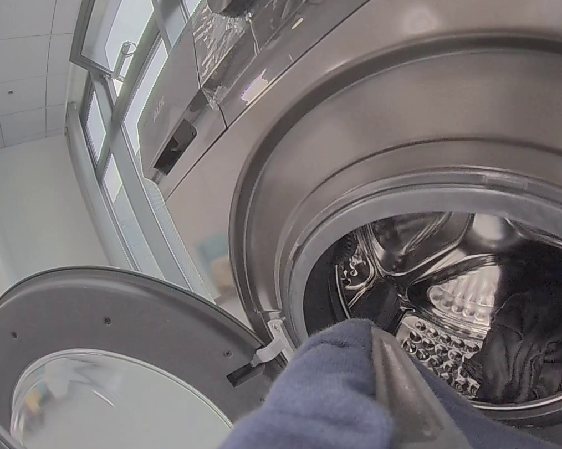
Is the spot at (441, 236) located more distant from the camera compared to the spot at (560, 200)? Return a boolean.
True
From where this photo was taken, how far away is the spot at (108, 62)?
241.4 cm.
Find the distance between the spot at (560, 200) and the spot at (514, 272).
37.3 cm.
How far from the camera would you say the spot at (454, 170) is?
12.8 cm.
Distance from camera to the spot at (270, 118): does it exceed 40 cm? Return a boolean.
False
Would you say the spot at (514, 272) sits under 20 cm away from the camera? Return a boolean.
False
